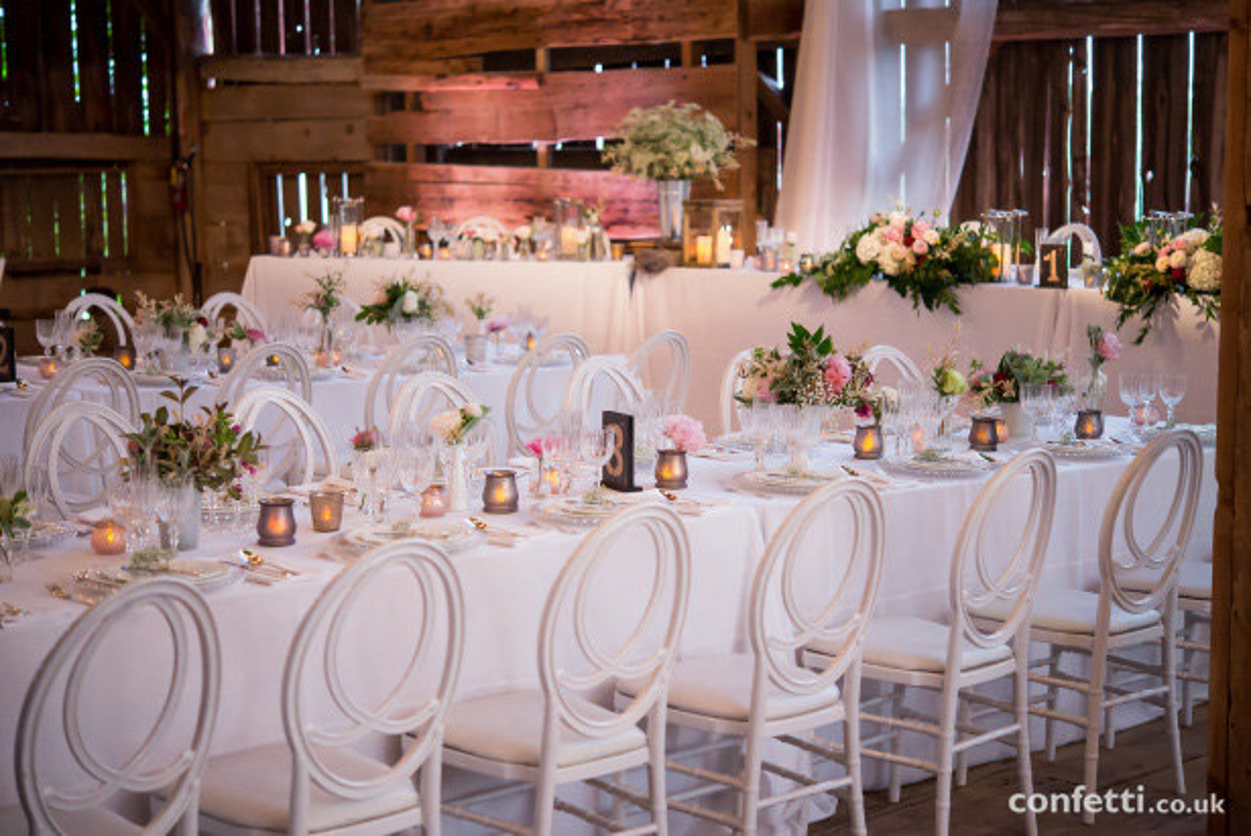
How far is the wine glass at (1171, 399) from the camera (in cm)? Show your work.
Edge pixels: (1171, 375), (1171, 427)
Real size: about 16.9 cm
Size in the image = 427 - 375 = 52 px
Focal length: about 1630 px
Depth = focal length * real size / size in the image = 1630 * 16.9 / 52 = 529.7 cm
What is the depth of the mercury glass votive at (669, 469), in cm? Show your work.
Edge pixels: (671, 448), (671, 490)
Real size: about 11.4 cm
Size in the image = 490 - 448 = 42 px
Depth = focal length * real size / size in the image = 1630 * 11.4 / 42 = 442.4 cm
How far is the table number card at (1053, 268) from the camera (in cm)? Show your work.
Edge pixels: (1054, 242), (1053, 288)
Real size: about 19.1 cm
Size in the image = sqrt((1054 - 1053)^2 + (288 - 242)^2) = 46 px
Depth = focal length * real size / size in the image = 1630 * 19.1 / 46 = 676.8 cm
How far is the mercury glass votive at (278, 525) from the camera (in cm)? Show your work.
Edge pixels: (276, 496), (276, 547)
Real size: about 11.4 cm
Size in the image = 547 - 496 = 51 px
Depth = focal length * real size / size in the image = 1630 * 11.4 / 51 = 364.4 cm
